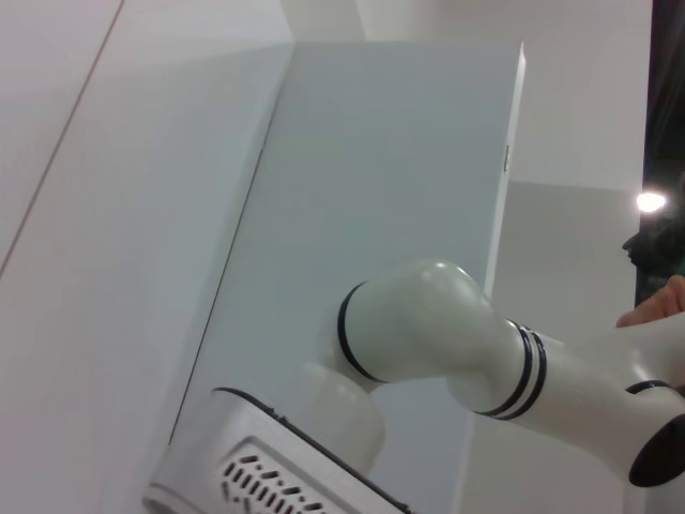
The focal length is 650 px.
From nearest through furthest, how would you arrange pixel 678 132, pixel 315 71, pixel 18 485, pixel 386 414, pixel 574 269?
1. pixel 18 485
2. pixel 386 414
3. pixel 315 71
4. pixel 574 269
5. pixel 678 132

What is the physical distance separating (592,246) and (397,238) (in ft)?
3.889

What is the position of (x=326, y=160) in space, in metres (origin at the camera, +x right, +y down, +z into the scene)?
(-0.013, -0.153, 0.996)

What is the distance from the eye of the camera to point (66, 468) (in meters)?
0.676

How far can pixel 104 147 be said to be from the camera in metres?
0.693

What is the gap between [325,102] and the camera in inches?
41.29

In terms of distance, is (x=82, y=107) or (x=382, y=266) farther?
(x=382, y=266)

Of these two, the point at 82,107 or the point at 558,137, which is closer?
the point at 82,107

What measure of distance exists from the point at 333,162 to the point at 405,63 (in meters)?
0.213

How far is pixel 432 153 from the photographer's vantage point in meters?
0.964

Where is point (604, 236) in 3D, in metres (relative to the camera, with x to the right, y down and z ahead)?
(0.779, -0.069, 1.905)

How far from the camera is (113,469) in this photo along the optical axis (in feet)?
2.456

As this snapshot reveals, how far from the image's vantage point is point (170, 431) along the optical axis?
0.843 metres

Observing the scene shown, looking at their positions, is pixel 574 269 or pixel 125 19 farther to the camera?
pixel 574 269

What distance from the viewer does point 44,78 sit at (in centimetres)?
60.8

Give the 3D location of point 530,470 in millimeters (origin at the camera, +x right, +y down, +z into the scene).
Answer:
(411, 445, 1386)

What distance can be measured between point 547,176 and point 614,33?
0.564m

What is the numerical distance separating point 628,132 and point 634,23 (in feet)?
1.349

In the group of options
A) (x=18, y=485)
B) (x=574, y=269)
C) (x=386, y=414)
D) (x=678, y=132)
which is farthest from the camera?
(x=678, y=132)

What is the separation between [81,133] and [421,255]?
0.455m

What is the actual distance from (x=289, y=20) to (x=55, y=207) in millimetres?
649

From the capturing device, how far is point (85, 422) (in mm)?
697

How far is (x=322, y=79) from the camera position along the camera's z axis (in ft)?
3.519
